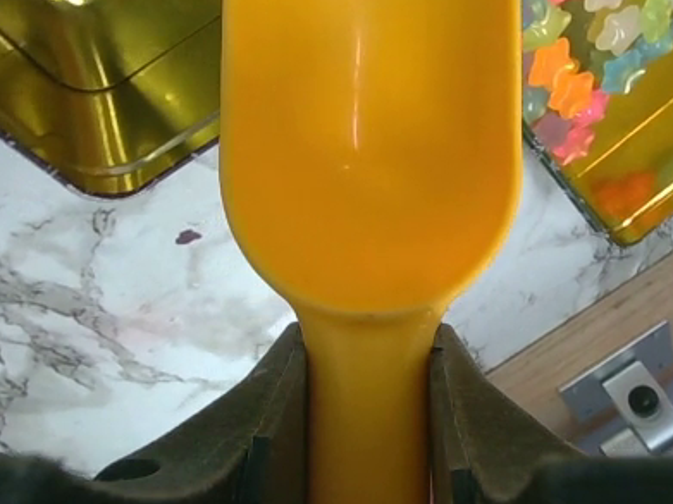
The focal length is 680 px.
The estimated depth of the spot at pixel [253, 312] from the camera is 32 cm.
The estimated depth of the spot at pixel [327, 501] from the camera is 12 cm.
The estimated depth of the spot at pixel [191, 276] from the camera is 29 cm.
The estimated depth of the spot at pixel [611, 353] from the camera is 49 cm.
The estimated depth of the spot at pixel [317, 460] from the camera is 13 cm.
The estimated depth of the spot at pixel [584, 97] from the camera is 28 cm.
